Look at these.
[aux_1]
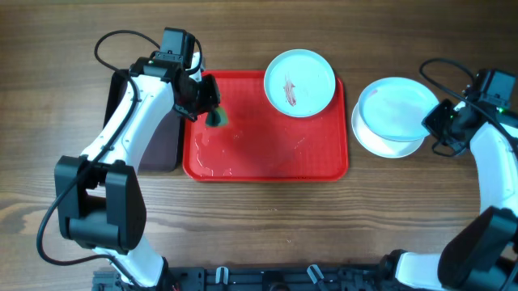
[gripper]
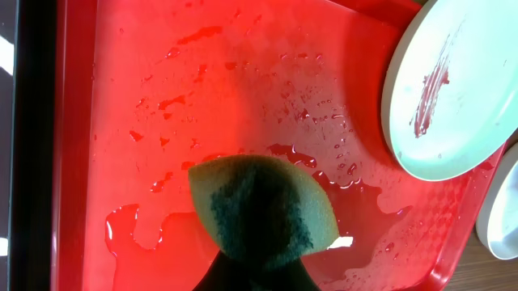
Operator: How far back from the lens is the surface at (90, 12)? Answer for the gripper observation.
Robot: 5.3 inches or so.
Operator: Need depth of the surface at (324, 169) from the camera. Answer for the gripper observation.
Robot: Depth: 8.7 inches.
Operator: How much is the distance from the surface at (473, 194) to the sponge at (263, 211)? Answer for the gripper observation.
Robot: They're about 13.5 inches apart.
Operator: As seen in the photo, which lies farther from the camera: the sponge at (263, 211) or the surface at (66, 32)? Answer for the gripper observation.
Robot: The surface at (66, 32), by depth.
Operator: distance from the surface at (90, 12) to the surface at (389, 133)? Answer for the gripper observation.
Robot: Estimated: 8.6 inches.
